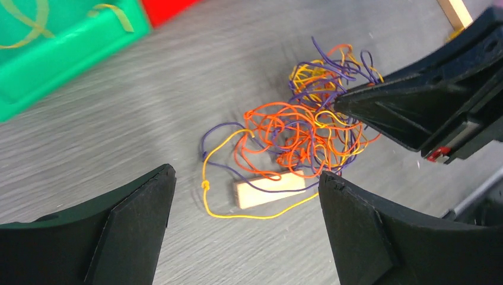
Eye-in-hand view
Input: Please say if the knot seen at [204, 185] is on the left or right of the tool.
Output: Left.
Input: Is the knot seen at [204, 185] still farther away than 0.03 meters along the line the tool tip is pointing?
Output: Yes.
